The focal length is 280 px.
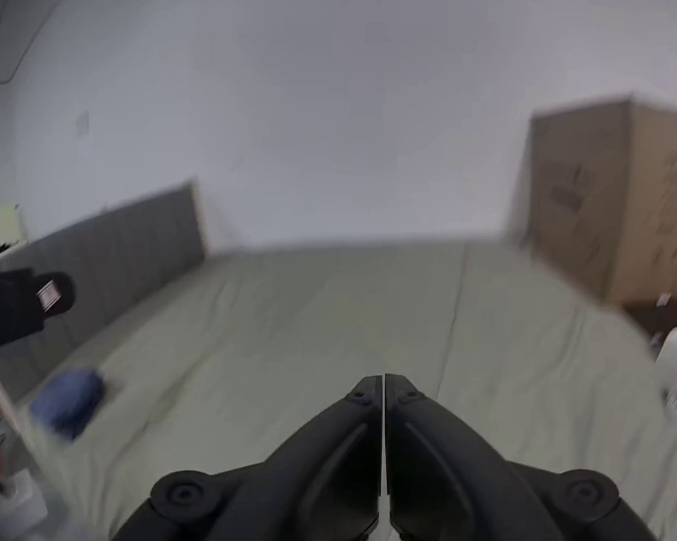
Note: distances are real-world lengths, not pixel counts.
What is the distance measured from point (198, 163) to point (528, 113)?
1.494 meters

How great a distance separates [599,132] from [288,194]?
1.149m

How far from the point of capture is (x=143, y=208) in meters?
0.962

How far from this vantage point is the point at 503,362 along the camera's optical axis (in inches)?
16.93

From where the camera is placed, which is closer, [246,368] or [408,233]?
[246,368]

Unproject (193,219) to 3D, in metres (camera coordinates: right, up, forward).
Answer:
(-0.712, 0.237, 1.264)

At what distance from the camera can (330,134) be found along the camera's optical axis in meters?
1.054

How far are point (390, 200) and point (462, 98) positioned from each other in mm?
506

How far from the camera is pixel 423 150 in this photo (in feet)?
3.264

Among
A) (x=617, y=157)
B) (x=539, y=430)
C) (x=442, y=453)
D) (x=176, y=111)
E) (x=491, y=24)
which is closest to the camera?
(x=442, y=453)

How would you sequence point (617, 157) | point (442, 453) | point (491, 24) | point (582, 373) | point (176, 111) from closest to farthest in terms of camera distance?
1. point (442, 453)
2. point (582, 373)
3. point (617, 157)
4. point (491, 24)
5. point (176, 111)

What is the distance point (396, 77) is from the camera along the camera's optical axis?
2.942ft

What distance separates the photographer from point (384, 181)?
108.2cm

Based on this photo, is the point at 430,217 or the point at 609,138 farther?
the point at 430,217

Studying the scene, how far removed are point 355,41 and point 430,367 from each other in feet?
3.745

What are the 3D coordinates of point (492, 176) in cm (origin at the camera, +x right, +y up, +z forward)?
(59.9, 37.3, 96.5)

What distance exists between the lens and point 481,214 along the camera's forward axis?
1.036m

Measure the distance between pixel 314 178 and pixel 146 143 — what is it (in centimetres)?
104.3

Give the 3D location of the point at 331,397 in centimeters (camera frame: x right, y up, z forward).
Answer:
(-1.6, -20.6, 43.3)

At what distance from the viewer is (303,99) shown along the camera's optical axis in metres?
1.015

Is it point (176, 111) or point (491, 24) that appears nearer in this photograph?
point (491, 24)

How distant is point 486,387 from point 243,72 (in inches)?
55.06

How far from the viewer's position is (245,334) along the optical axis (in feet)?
2.085
